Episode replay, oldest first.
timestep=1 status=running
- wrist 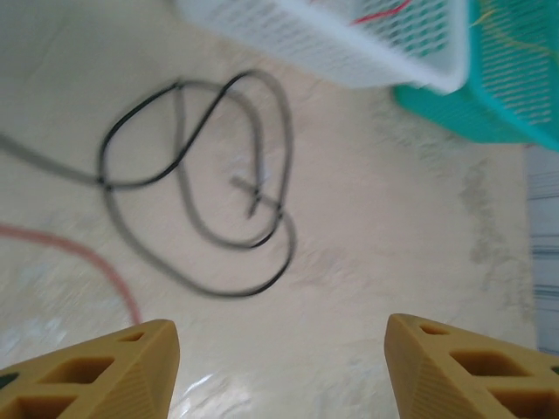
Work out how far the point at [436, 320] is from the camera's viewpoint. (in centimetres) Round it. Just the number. 42
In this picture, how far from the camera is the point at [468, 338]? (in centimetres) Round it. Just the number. 7
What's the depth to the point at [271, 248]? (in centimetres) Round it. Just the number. 29
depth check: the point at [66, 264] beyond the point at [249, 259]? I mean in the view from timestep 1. No
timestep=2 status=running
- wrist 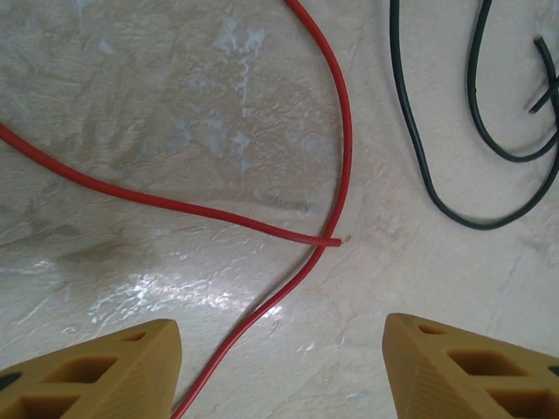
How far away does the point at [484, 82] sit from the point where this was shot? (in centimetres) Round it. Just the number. 15
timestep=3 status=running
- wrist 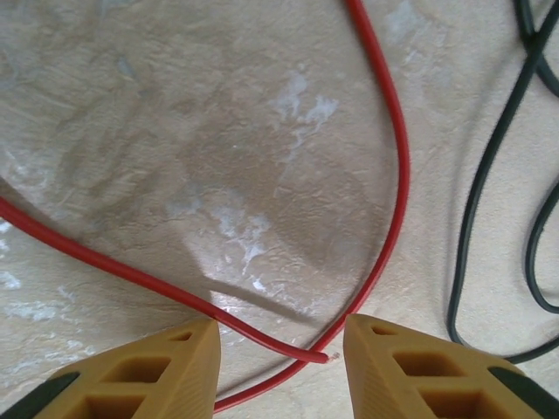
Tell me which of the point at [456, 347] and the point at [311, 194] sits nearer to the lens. point at [456, 347]
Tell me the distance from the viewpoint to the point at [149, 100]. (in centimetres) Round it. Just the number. 7
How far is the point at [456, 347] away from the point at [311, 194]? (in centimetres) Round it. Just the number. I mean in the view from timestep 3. 5
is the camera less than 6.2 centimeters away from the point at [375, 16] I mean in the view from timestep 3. No
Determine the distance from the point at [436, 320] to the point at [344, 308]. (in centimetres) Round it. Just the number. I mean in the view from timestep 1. 16
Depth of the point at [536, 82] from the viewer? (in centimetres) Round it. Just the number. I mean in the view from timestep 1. 47
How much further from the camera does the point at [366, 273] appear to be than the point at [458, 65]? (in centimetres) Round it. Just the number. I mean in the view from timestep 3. 2
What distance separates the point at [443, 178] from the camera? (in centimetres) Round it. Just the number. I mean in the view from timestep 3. 10
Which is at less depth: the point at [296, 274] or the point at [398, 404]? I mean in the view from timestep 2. point at [398, 404]
